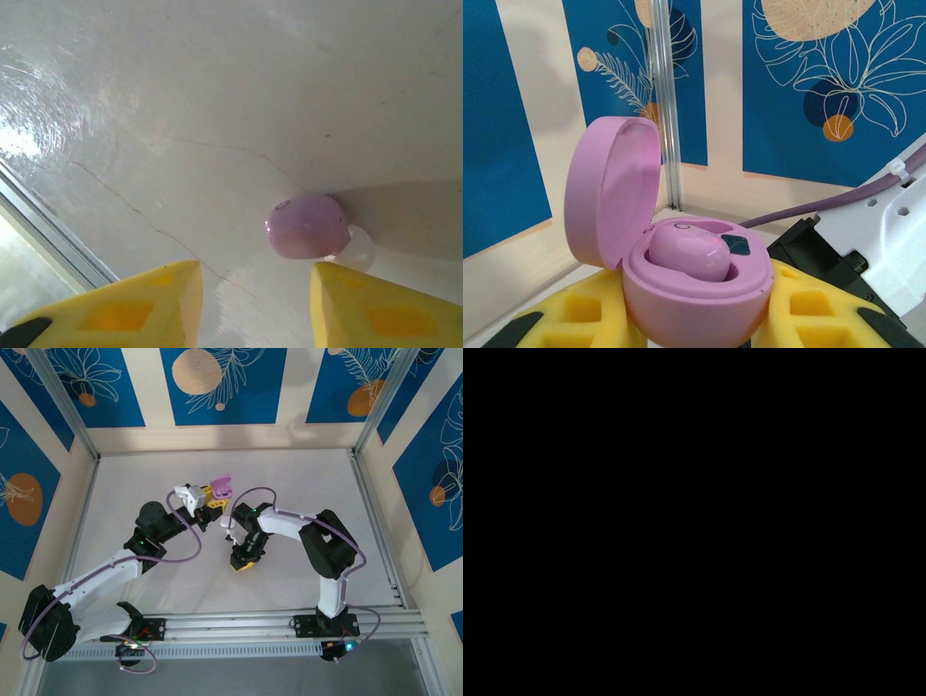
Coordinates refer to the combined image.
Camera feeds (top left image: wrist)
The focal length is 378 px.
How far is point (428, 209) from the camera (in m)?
0.081
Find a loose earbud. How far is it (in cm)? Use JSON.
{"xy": [305, 225], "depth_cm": 9.2}
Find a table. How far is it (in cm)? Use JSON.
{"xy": [233, 28], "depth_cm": 8.5}
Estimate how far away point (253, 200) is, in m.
0.112
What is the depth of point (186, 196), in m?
0.129
